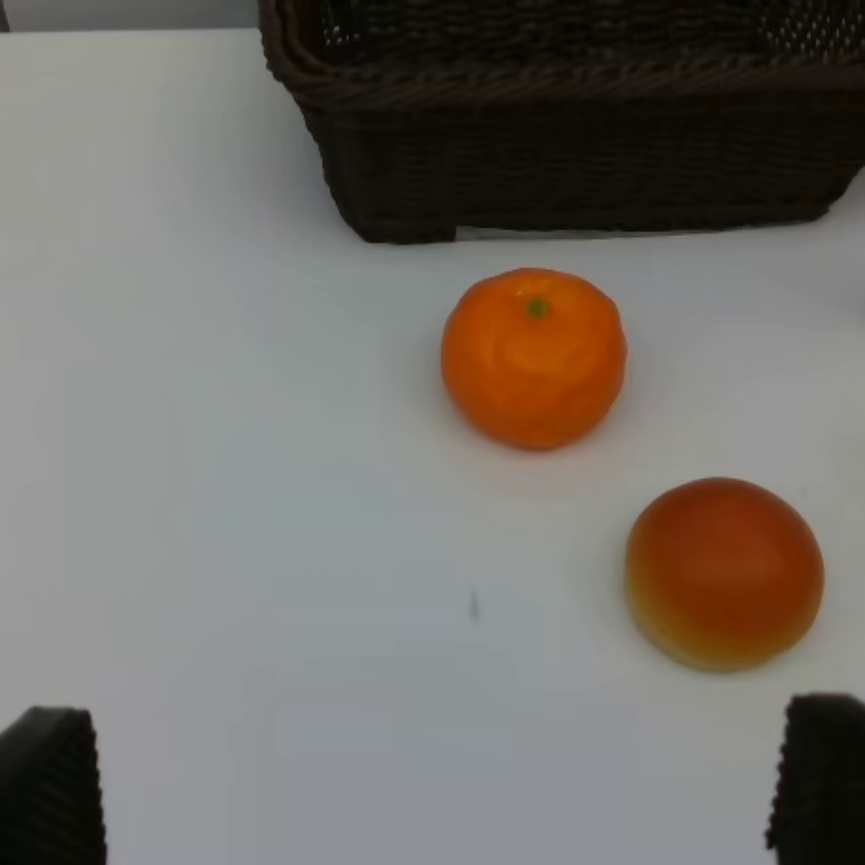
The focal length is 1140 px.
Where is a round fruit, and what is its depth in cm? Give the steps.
Pixel: (726, 571)
Edges: (626, 574), (822, 574)
Span in the image = 822 - 626 = 196 px
Physical span ≈ 6.0 cm
Depth = focal length * physical span / span in the image = 1140 * 6.0 / 196 = 34.9 cm
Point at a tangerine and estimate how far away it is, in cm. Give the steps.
Pixel: (532, 357)
Edges: (441, 359), (624, 359)
Span in the image = 624 - 441 = 183 px
Physical span ≈ 6.7 cm
Depth = focal length * physical span / span in the image = 1140 * 6.7 / 183 = 41.7 cm
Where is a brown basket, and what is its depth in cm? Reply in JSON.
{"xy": [603, 114], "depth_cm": 44.3}
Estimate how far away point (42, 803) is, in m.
0.10
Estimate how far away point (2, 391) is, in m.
0.45
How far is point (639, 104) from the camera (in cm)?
44.0
